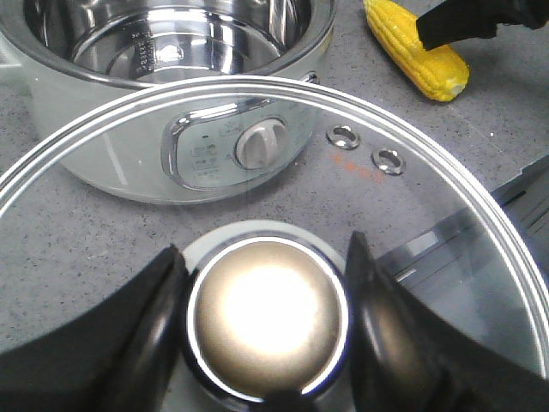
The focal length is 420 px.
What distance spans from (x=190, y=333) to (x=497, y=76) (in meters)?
0.51

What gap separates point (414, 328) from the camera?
8.1 centimetres

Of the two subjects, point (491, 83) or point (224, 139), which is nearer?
point (224, 139)

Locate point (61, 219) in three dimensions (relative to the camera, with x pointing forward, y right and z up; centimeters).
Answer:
(33.4, -16.9, -2.5)

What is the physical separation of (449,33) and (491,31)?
1.49 inches

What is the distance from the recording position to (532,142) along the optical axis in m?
0.44

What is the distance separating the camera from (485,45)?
1.760 feet

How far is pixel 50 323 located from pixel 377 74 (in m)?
0.40

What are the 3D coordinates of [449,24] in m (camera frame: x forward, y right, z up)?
(0.388, 0.159, 0.148)

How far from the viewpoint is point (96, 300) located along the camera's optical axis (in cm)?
29.8

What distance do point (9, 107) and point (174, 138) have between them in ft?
0.78

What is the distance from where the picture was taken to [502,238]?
0.18m

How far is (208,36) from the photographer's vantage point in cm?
42.1

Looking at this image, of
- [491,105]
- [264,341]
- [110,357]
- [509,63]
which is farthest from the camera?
[509,63]

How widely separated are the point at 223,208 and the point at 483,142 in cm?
27.3

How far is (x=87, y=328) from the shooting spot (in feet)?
0.25

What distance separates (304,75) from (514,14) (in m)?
0.20

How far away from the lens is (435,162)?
0.19 meters

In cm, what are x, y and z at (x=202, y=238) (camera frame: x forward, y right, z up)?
(11.8, -2.0, -1.4)

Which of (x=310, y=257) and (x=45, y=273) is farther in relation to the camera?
(x=45, y=273)

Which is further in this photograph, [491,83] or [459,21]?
[491,83]

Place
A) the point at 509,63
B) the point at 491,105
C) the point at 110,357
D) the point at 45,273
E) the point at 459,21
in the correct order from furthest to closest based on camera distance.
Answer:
1. the point at 509,63
2. the point at 491,105
3. the point at 459,21
4. the point at 45,273
5. the point at 110,357

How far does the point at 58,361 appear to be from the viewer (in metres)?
0.07
